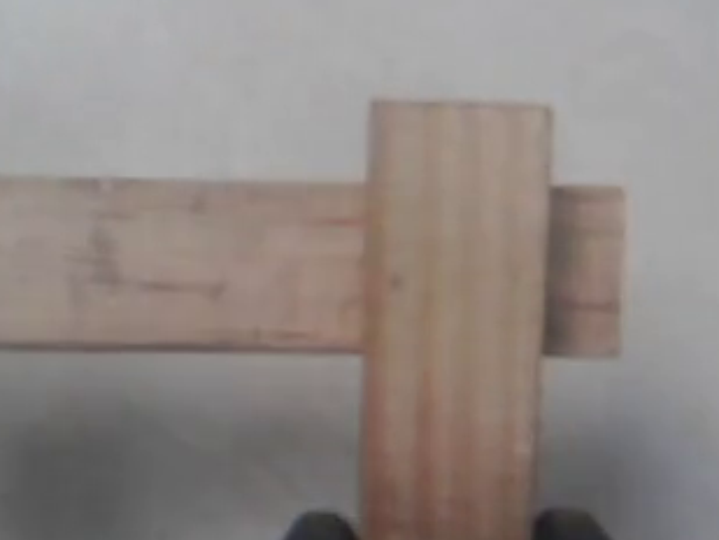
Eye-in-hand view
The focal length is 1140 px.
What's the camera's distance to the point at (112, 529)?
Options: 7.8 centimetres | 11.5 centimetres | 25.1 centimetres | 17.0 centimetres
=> 17.0 centimetres
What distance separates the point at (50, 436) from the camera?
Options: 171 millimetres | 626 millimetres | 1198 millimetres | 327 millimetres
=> 171 millimetres
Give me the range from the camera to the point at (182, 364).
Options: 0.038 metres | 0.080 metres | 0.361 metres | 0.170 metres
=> 0.170 metres
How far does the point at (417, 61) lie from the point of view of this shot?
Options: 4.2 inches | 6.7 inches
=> 6.7 inches
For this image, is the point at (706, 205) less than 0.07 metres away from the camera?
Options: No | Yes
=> No
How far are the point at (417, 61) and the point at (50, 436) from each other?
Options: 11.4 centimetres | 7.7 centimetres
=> 7.7 centimetres
